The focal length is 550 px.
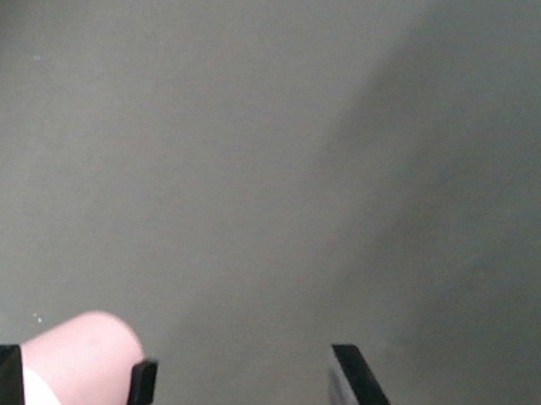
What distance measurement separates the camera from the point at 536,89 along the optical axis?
62.4 cm

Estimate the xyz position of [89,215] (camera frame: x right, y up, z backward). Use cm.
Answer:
(-24.3, -1.8, -71.8)

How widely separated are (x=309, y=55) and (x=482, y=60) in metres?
0.18

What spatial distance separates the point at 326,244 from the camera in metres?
0.71

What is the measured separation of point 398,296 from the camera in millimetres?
730

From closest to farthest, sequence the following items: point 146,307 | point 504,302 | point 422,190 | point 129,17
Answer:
point 129,17 < point 422,190 < point 504,302 < point 146,307

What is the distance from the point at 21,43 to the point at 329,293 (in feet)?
1.65

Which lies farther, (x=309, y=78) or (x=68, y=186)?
(x=68, y=186)

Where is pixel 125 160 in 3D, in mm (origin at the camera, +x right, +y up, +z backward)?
(-186, 53, -684)

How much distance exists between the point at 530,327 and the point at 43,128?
2.182 ft

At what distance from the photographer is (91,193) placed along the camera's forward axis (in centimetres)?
70.5

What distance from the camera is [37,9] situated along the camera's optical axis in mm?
615

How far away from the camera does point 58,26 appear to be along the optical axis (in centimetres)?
62.2

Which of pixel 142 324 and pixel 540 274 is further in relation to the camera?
pixel 142 324

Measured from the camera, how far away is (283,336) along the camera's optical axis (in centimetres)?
76.8

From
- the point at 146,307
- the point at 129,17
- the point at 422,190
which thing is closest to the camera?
the point at 129,17

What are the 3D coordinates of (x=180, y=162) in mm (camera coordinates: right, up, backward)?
(-114, 51, -680)

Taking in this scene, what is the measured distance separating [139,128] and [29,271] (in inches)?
11.11

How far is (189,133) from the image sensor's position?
66.5 centimetres

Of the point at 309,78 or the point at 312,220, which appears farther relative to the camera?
the point at 312,220

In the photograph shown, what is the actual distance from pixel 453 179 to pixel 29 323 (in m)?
0.62

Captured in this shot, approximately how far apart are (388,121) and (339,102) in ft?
0.20

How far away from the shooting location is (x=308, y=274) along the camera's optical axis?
0.73m
